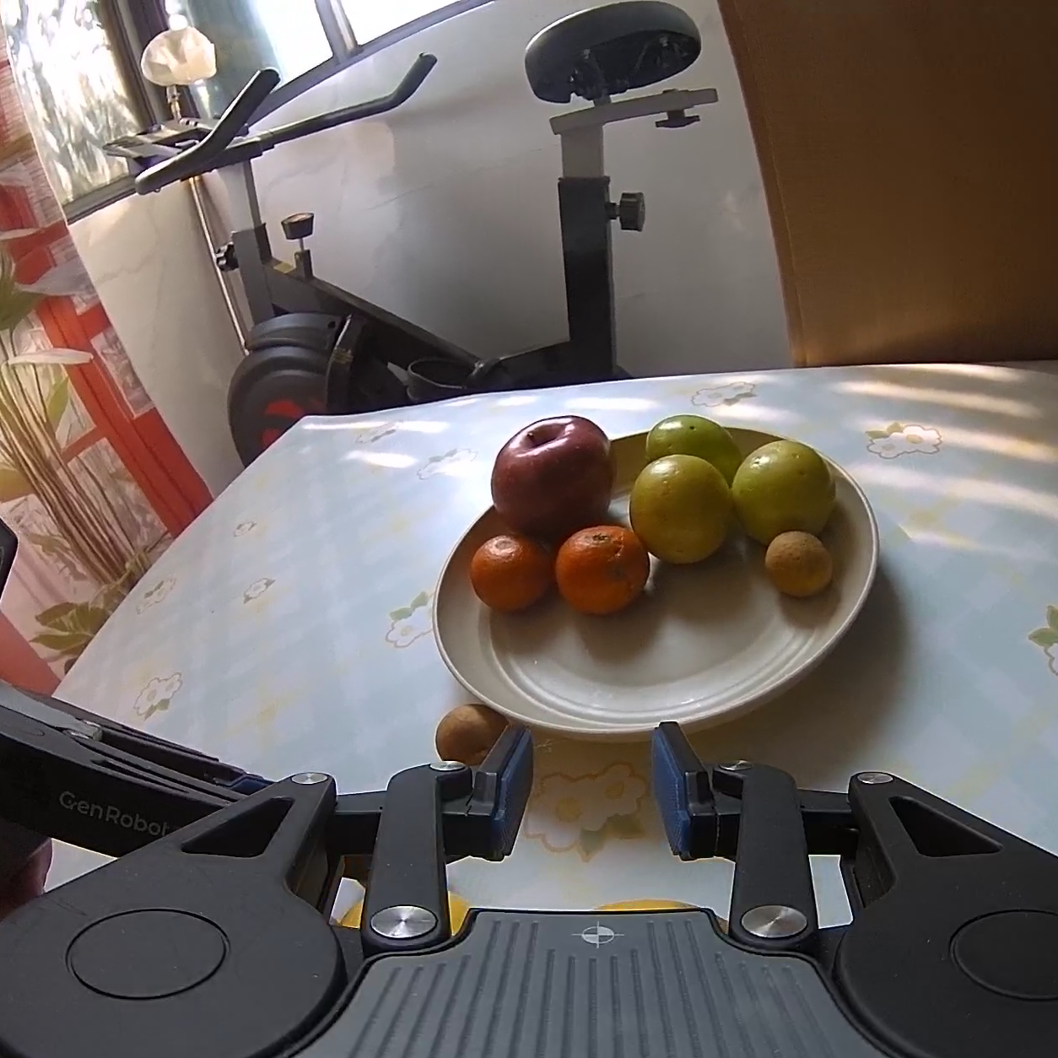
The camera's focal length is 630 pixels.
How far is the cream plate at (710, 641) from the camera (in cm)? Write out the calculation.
Real size ≈ 17.8 cm
Edges: (436, 642), (872, 578)
Apparent size = √((872 − 436)² + (642 − 578)²) = 441 px
Depth = focal length × real size ÷ apparent size = 630 × 17.8 ÷ 441 = 25.4 cm
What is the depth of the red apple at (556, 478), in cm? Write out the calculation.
Real size ≈ 5.9 cm
Edges: (491, 491), (614, 468)
Apparent size = √((614 − 491)² + (491 − 468)²) = 125 px
Depth = focal length × real size ÷ apparent size = 630 × 5.9 ÷ 125 = 29.7 cm
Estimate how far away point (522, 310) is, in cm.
111.8
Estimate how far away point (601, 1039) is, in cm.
4.3
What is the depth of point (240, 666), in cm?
33.6
